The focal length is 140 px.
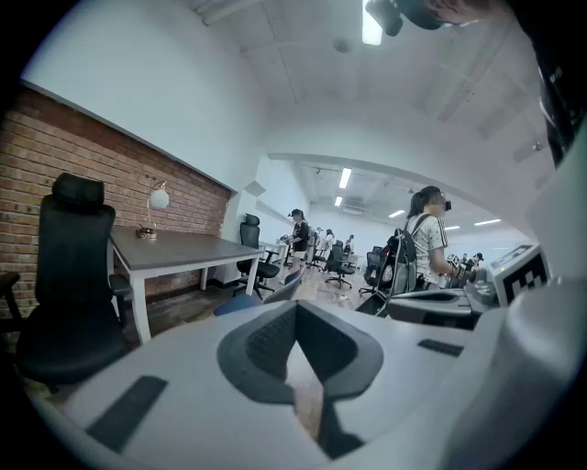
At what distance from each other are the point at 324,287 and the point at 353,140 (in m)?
2.737

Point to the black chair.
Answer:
[69,295]

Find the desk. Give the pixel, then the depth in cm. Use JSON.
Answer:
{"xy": [184, 251], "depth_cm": 70.9}

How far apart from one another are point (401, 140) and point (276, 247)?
255.6 cm

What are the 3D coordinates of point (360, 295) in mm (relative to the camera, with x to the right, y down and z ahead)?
(1478, 1348, 2724)

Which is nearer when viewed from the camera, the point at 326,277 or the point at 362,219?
the point at 326,277

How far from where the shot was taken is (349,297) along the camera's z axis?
98.35 inches

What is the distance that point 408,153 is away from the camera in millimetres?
1367

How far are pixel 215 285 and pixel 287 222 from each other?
295.3 cm

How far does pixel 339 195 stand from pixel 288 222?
7.704 feet

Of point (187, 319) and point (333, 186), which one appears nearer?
point (187, 319)

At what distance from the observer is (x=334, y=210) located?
530.3cm

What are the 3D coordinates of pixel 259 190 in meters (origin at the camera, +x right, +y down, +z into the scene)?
(-0.520, -0.655, 2.001)

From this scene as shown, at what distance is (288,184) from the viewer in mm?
3446

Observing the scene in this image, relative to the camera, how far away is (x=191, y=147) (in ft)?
3.157

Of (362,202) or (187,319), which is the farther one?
(362,202)

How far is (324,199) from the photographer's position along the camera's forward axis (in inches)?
212.42

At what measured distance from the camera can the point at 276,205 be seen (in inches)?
120.70

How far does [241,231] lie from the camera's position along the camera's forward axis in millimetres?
1764
